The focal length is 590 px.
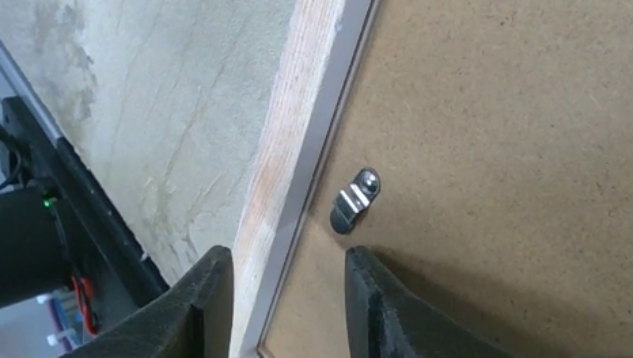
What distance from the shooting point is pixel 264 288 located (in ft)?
0.594

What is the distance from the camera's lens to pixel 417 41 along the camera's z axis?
4.98 inches

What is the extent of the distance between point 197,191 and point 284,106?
0.093 meters

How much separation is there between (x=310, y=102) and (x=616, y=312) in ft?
0.256

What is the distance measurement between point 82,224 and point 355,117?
0.215 meters

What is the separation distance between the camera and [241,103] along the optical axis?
0.633ft

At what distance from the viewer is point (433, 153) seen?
5.13 inches

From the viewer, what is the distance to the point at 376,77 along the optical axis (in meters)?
0.137

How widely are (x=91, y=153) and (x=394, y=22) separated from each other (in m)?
0.226

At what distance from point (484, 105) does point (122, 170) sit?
207 mm

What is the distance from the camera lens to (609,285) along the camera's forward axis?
10.8 centimetres

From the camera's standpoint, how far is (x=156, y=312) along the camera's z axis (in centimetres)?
9.8

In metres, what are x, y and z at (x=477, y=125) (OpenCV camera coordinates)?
(0.032, -0.011, 0.121)

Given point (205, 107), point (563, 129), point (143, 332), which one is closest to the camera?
point (143, 332)

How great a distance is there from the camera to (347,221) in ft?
0.499

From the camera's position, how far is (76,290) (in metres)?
0.333

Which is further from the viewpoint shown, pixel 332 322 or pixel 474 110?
pixel 332 322

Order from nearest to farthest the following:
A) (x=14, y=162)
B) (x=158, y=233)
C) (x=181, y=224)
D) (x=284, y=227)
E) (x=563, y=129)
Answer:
(x=563, y=129) → (x=284, y=227) → (x=181, y=224) → (x=158, y=233) → (x=14, y=162)

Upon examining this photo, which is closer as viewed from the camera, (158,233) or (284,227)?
(284,227)

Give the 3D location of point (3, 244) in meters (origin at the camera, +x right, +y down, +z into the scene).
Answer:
(-0.164, 0.034, 0.300)

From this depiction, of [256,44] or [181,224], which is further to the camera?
[181,224]

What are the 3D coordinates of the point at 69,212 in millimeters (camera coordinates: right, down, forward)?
(-134, 18, 315)
